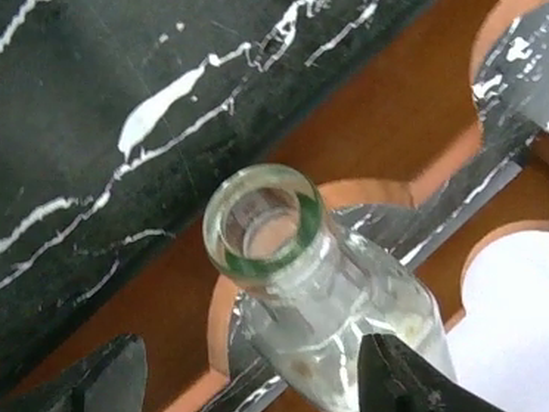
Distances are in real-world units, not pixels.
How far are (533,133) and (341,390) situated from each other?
231 millimetres

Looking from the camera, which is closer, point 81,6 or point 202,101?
point 81,6

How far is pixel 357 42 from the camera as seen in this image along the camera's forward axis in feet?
0.60

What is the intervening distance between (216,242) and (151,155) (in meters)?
0.03

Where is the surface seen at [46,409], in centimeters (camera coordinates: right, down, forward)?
(-3.3, 2.9, 9.0)

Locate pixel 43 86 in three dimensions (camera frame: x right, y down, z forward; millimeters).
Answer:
(-44, -22, 124)

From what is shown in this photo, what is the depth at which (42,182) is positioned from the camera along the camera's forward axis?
0.458 feet

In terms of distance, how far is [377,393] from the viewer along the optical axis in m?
0.12

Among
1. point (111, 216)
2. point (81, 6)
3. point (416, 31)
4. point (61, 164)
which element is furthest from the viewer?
point (416, 31)

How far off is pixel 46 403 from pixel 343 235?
0.10 metres

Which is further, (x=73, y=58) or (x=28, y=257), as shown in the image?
(x=28, y=257)

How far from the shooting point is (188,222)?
0.614ft

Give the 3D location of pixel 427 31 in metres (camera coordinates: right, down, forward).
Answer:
(0.043, -0.049, 0.184)

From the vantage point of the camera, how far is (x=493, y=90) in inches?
10.93

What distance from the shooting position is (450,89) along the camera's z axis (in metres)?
0.17

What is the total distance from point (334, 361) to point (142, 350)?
2.46 inches

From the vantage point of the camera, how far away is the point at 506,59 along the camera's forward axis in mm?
264

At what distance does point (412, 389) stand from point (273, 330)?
8.2 centimetres

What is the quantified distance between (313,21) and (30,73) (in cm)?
7.4

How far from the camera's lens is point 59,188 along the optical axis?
0.474 feet

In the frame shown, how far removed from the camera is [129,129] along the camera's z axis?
0.481ft

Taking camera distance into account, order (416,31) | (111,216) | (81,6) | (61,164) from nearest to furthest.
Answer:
(81,6) < (61,164) < (111,216) < (416,31)

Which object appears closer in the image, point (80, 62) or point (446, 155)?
point (80, 62)
